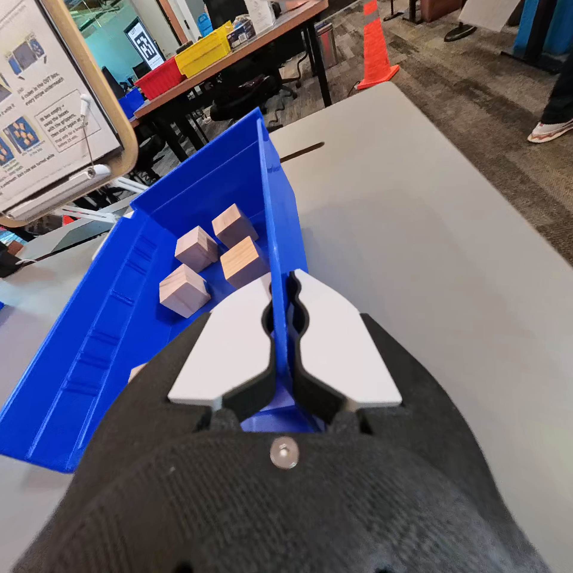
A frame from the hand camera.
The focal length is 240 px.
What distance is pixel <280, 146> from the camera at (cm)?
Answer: 50
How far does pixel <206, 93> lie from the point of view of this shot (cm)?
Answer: 149
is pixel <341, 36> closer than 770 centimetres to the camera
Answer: yes
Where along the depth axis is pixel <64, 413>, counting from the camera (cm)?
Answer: 19
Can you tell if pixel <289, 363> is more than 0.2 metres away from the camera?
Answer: no
